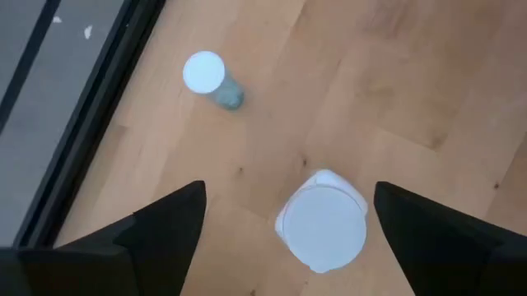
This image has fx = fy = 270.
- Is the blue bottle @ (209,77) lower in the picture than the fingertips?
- No
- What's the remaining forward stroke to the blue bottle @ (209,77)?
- Around 0.07 m
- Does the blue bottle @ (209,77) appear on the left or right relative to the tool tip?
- Left
